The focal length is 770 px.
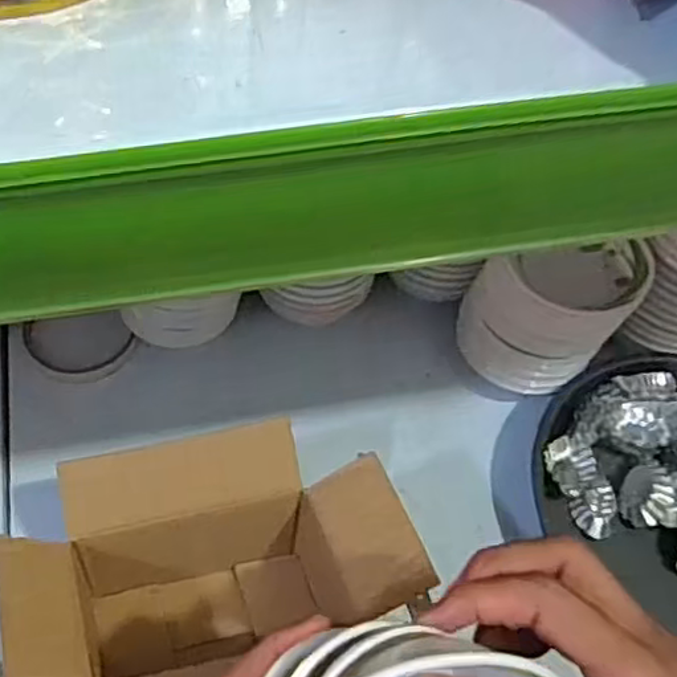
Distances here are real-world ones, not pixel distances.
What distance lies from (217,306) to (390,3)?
0.367 m

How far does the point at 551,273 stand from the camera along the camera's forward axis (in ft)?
1.744

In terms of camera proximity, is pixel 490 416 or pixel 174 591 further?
pixel 490 416

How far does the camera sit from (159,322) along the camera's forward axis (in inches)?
21.27

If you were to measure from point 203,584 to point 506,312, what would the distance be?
10.19 inches

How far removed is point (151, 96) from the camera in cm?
17.2

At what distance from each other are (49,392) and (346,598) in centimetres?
25.6

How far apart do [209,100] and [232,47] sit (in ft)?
0.066

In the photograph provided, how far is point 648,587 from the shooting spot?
0.509 metres

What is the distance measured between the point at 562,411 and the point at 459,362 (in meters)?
0.079

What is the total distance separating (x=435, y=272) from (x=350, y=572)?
0.246m

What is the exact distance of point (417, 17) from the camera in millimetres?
201

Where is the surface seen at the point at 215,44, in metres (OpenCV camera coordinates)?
(-0.031, -0.072, 0.185)

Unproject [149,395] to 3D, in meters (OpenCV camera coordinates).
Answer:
(-0.138, 0.041, 0.543)

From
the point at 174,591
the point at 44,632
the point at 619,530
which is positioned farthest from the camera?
the point at 619,530

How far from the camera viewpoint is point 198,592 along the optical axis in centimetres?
45.6

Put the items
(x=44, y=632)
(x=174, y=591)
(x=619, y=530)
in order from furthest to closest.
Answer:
(x=619, y=530) → (x=174, y=591) → (x=44, y=632)

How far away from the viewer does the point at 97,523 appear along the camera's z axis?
0.384 metres

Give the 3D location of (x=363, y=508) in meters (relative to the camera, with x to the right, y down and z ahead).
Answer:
(0.010, 0.087, 0.406)

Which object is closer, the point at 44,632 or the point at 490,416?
the point at 44,632

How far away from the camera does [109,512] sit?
1.267 feet

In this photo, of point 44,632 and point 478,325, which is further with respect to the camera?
point 478,325

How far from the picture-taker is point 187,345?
54.9cm
